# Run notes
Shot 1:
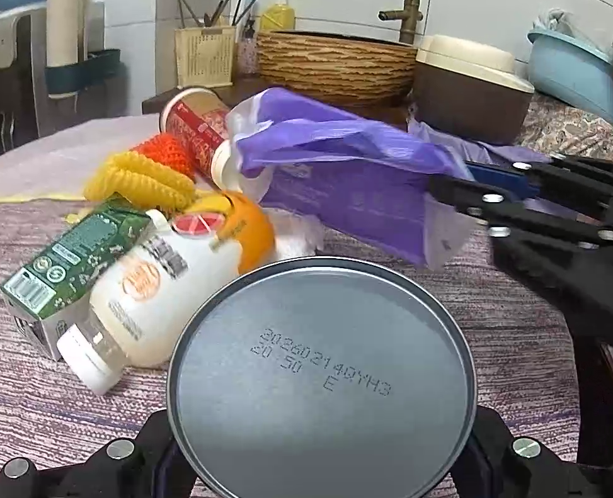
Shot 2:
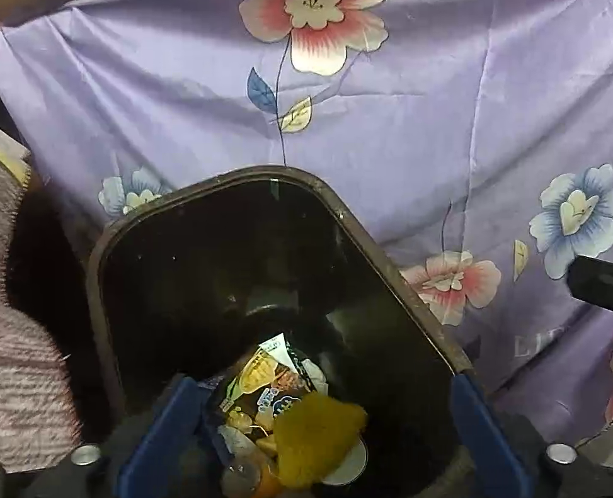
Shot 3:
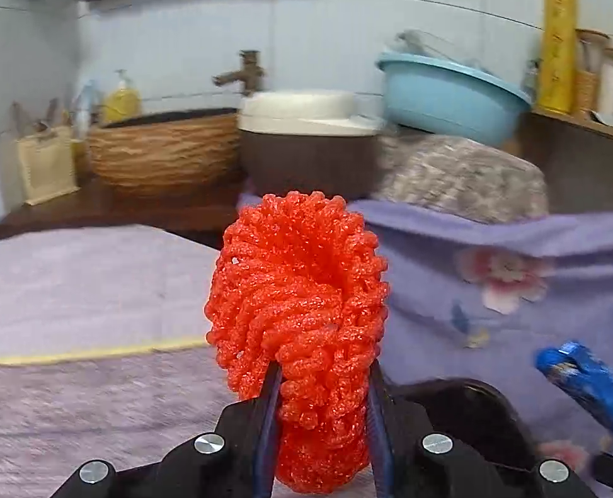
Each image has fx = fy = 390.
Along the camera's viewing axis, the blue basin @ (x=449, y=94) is 647 millimetres out.
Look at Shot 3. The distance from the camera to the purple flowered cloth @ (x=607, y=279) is 431 millimetres.
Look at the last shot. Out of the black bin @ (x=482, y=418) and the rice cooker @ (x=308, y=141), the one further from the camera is the rice cooker.
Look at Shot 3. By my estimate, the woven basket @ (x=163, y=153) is 632 millimetres from the camera.
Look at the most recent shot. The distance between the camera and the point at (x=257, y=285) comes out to 116 millimetres.
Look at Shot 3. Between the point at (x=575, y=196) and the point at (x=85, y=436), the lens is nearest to the point at (x=85, y=436).
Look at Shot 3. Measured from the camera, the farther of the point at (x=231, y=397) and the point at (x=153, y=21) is the point at (x=153, y=21).
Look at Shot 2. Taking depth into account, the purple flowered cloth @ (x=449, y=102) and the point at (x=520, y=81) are 77 millimetres apart.
